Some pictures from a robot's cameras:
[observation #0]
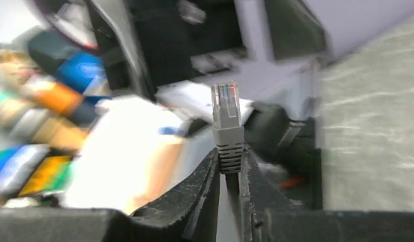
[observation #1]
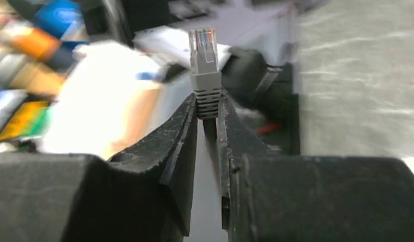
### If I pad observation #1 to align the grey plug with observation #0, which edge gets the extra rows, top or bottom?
Top.

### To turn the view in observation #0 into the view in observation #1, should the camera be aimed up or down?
Down.

